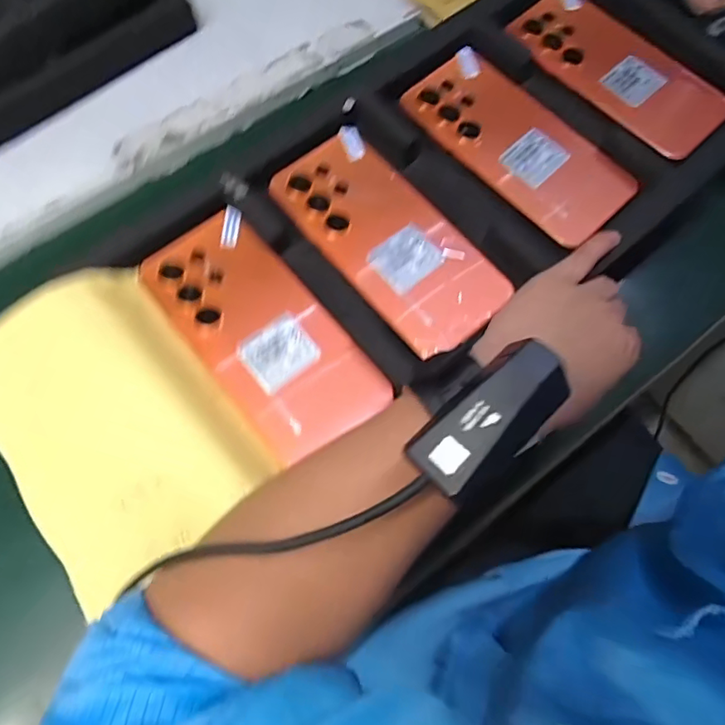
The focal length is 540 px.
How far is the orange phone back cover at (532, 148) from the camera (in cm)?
39.0
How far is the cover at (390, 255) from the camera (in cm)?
36.0
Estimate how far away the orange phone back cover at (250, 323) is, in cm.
33.5
